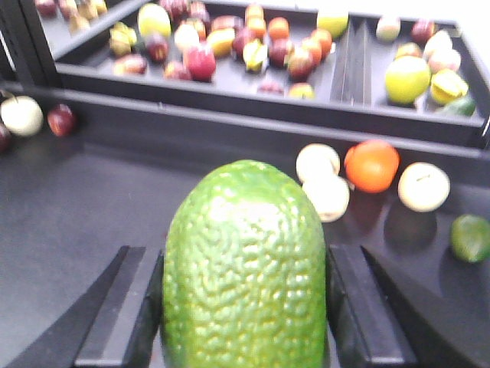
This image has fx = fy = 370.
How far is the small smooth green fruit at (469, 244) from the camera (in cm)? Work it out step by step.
Actual span ~ 8.0 cm
Edges: (469, 214), (469, 262)
Span in pixels = 262 - 214 = 48 px
Depth = focal length * actual span / span in pixels = 370 * 8.0 / 48 = 61.7 cm
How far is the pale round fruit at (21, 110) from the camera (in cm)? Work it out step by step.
Actual span ~ 9.3 cm
Edges: (21, 96), (21, 136)
Span in pixels = 136 - 96 = 40 px
Depth = focal length * actual span / span in pixels = 370 * 9.3 / 40 = 86.0 cm
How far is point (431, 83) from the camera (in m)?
1.022
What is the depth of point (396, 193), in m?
0.728
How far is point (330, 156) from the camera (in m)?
0.706
